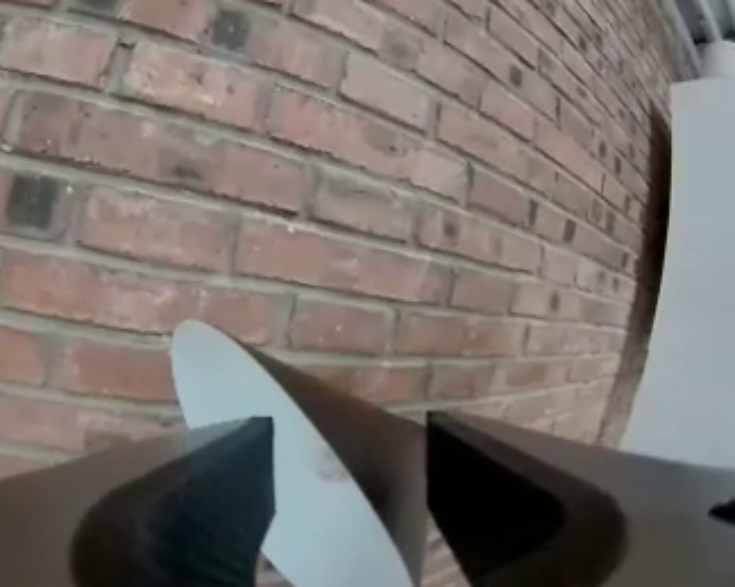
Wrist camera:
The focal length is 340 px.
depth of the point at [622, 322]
roughly 0.71 m

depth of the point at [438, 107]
roughly 0.34 m

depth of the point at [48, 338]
roughly 0.20 m

